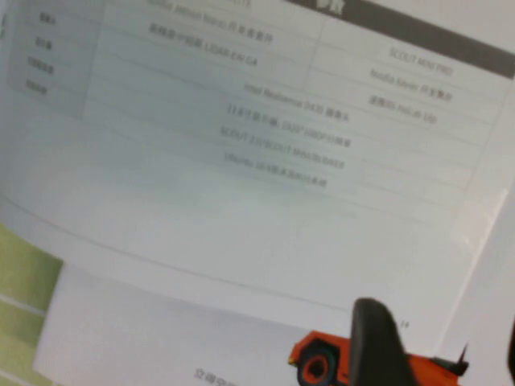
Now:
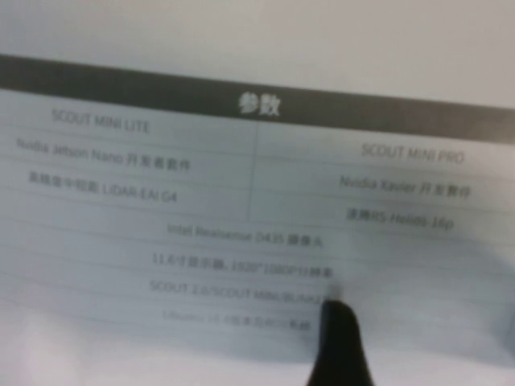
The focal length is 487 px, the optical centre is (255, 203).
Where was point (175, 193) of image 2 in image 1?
[256, 59]
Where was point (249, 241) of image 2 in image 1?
[299, 106]
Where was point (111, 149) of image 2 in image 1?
[217, 16]
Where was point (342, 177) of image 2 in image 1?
[372, 70]
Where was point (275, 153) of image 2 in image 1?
[333, 43]
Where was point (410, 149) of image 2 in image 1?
[420, 58]
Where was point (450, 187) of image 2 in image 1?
[439, 92]
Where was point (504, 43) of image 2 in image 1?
out of view
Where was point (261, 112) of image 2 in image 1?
[330, 9]
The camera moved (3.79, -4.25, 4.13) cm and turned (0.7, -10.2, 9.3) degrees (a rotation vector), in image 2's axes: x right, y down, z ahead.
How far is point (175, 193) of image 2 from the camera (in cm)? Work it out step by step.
Same point in image 1: (256, 59)
Lens distortion: small
With the camera's turn undone = (256, 59) rotated by (-0.7, 10.2, -9.3) degrees = (320, 58)
Shift in x = 320 - 175 = 145 px
Pixels from centre = 320 - 255 = 65 px
Depth = (focal length * move right - pixels from centre * move ahead) / shift = (487 * 3.79 - 65 * 4.13) / 145 = (1845.73 - 268.45) / 145 = 1577.28 / 145 = 10.9 cm
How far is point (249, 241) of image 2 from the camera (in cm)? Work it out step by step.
Same point in image 1: (299, 106)
Lens distortion: small
With the camera's turn undone = (299, 106) rotated by (-0.7, 10.2, -9.3) degrees = (372, 96)
Shift in y = 96 - 241 = -145 px
Pixels from centre = 96 - 203 = -107 px
Depth = (focal length * move down - pixels from centre * move ahead) / shift = (487 * (-4.25) - (-107) * 4.13) / (-145) = (-2069.75 - (-441.91)) / (-145) = -1627.84 / (-145) = 11.2 cm
